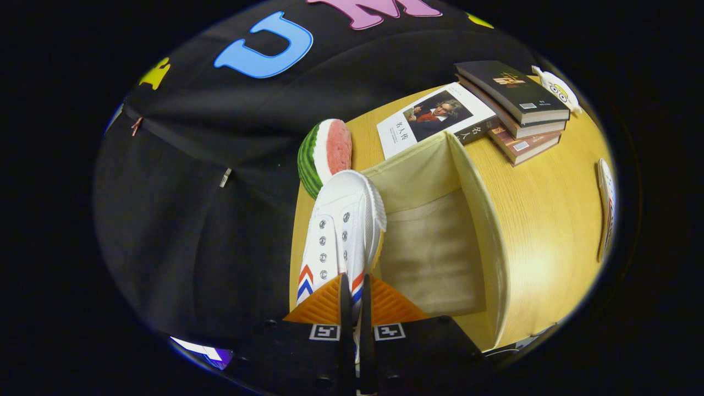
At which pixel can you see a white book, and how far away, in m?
(434, 118), 0.327 m

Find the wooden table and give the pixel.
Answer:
[544, 220]

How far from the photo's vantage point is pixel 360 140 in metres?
0.561

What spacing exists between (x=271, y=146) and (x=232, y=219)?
47.5cm

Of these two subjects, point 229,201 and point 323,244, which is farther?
point 229,201

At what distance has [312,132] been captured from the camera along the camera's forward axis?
0.479 meters

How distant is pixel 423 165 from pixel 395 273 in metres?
0.235

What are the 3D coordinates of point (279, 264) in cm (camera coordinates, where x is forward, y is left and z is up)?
(88.9, 42.6, -37.7)

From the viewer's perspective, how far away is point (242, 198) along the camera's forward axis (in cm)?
86.3

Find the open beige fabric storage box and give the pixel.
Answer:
(484,220)

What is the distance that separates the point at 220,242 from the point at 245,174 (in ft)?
1.506

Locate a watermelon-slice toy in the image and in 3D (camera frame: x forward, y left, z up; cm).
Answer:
(324, 154), at (42.2, 7.8, 14.3)

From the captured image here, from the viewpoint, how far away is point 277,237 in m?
0.948

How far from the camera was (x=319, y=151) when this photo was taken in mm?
426

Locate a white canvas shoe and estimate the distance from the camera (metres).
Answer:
[341,231], 0.151 metres

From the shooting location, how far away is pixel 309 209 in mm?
581

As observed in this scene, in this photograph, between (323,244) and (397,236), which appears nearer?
(323,244)

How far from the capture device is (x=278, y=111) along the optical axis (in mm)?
611

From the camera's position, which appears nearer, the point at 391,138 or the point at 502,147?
the point at 502,147

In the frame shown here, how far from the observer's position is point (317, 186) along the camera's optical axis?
43.6 cm

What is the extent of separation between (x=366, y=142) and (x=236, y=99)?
0.598 m

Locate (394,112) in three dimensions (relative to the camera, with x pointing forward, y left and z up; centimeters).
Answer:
(50.4, -12.3, 34.4)
